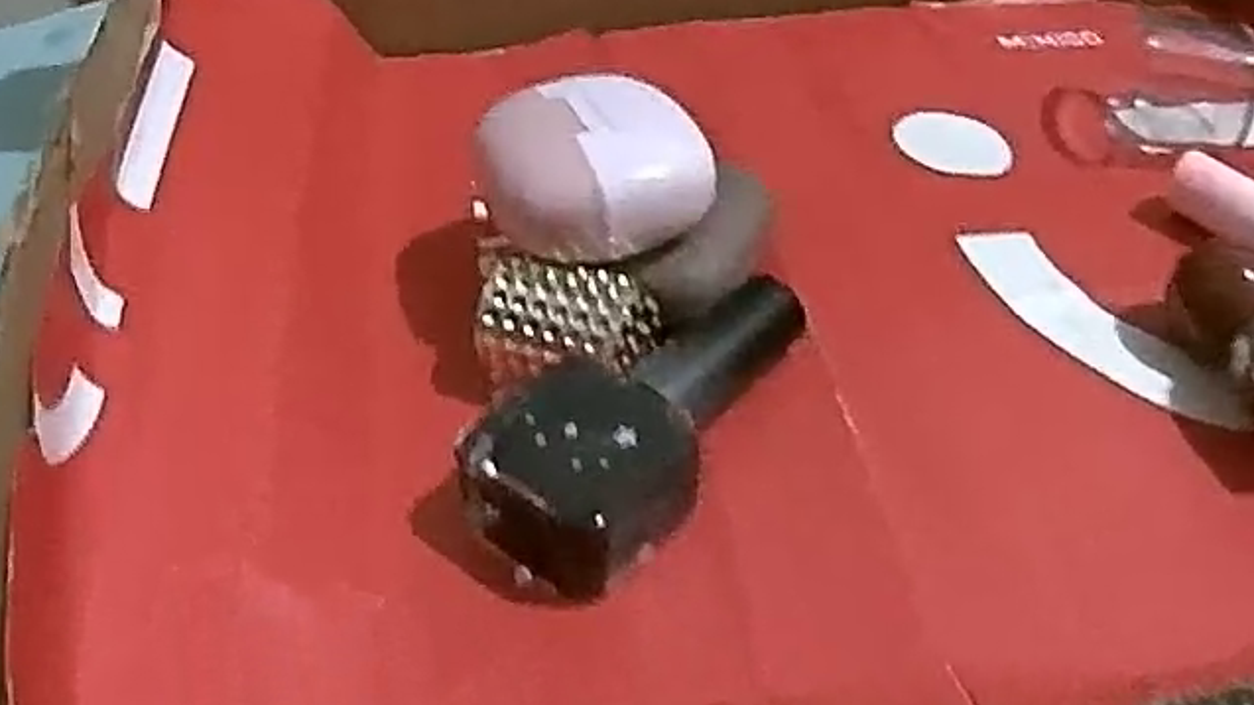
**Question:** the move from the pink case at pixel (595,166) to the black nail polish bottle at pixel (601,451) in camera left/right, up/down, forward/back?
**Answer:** 0.4 cm to the right, then 5.3 cm down, then 2.0 cm back

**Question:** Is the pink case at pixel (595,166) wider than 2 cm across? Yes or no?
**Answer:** Yes

